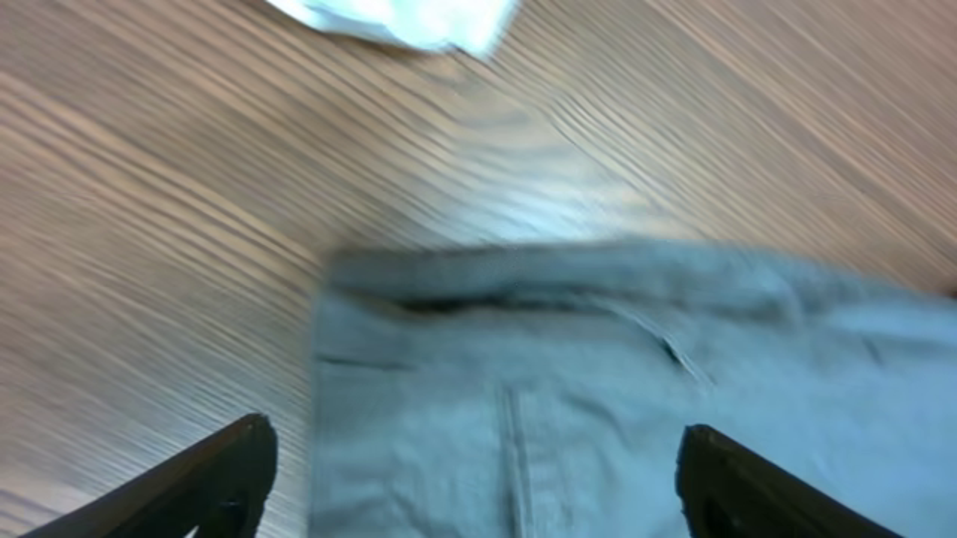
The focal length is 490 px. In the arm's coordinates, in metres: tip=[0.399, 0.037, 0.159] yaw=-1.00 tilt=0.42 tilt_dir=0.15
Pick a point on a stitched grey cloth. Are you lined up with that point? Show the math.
Stitched grey cloth: pixel (524, 365)
Where the gripper would land: (421, 311)
Gap right in the picture ≈ 0.057 m
Gap up in the picture ≈ -0.032 m
Picture right, in the arm's axes = (cos(yaw), sin(yaw)) = (cos(-1.00), sin(-1.00)) = (0.540, -0.841)
Picture up, in the arm's axes = (-sin(yaw), cos(yaw)) = (0.841, 0.540)
Move = gap right * picture right + gap up * picture up = 0.057 * (0.540, -0.841) + (-0.032) * (0.841, 0.540) = (0.004, -0.065) m
New position = tip + move = (0.399, 0.037) + (0.004, -0.065) = (0.403, -0.028) m
Length of the move = sqrt(0.004^2 + (-0.065)^2) = 0.065 m
Lined up (within 0.02 m)? 0.065 >= 0.02, so no
